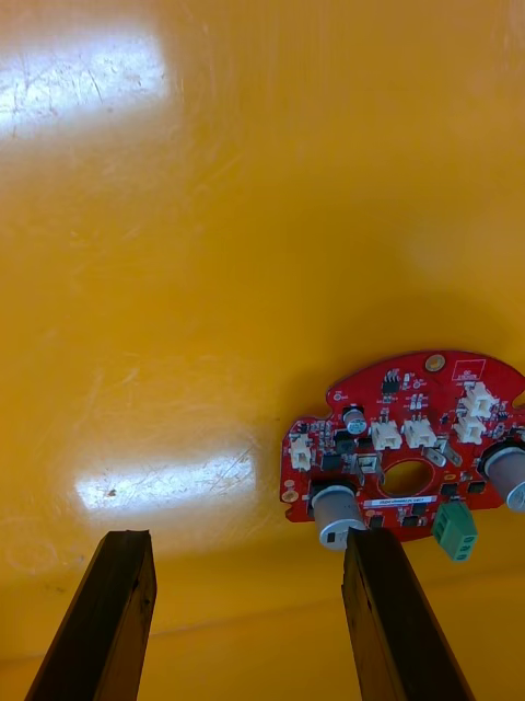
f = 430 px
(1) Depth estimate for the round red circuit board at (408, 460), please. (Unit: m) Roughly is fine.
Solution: 0.15 m
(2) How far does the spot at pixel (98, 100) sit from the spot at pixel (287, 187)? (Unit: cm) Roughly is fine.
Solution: 6 cm
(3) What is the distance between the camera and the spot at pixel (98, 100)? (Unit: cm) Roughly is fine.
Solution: 11 cm
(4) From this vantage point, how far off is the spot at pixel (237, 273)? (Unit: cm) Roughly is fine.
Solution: 13 cm
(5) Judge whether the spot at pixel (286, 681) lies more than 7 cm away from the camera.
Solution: yes
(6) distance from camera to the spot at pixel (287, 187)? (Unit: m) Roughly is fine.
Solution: 0.12 m
